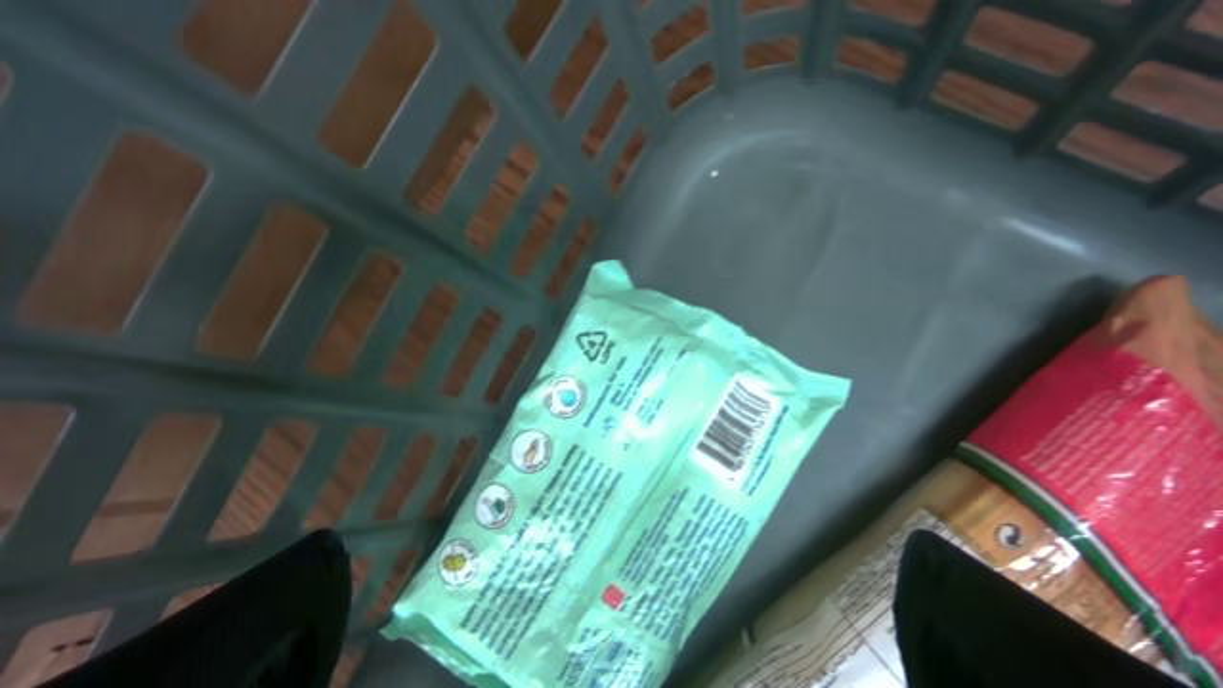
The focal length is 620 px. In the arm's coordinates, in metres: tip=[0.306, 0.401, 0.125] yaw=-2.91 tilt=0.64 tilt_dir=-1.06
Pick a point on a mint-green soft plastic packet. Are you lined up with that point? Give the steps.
Mint-green soft plastic packet: at (669, 421)
Going straight down, the gripper lands at: (667, 511)
Gap right in the image ≈ 0.001 m
Gap up in the image ≈ 0.025 m
Image right, in the arm's axes = (cos(yaw), sin(yaw)) = (cos(-2.91), sin(-2.91)) = (-0.973, -0.230)
Image up, in the arm's axes = (-sin(yaw), cos(yaw)) = (0.230, -0.973)
Move = gap right × image right + gap up × image up = 0.001 × (-0.973, -0.230) + 0.025 × (0.230, -0.973) = (0.005, -0.025) m
New position = tip + move = (0.306, 0.401) + (0.005, -0.025) = (0.311, 0.376) m
Distance to move = √(0.005² + (-0.025)²) = 0.025 m
Lined up (within 0.02 m)? 0.025 ≥ 0.02, so no
